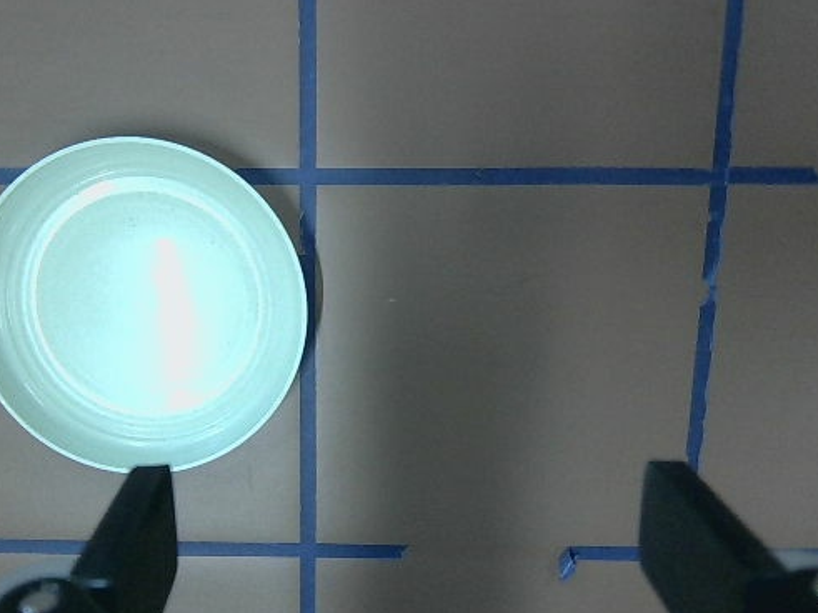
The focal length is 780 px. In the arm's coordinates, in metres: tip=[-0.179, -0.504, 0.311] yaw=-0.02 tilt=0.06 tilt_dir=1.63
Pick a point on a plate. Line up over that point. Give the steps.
Plate: at (139, 297)
Spot straight below the gripper: (383, 286)
Error right in the picture: about -0.147 m
Error up in the picture: about -0.004 m
Picture right, in the arm's axes = (cos(yaw), sin(yaw)) = (cos(-0.02), sin(-0.02)) = (1.000, -0.020)
Picture up, in the arm's axes = (-sin(yaw), cos(yaw)) = (0.020, 1.000)
Move = error right * picture right + error up * picture up = -0.147 * (1.000, -0.020) + (-0.004) * (0.020, 1.000) = (-0.147, -0.001) m
Goal = tip + move = (-0.179, -0.504) + (-0.147, -0.001) = (-0.326, -0.505) m
Distance to move = sqrt((-0.147)^2 + (-0.001)^2) = 0.147 m
Lined up before moving (within 0.02 m)? 0.147 >= 0.02, so no
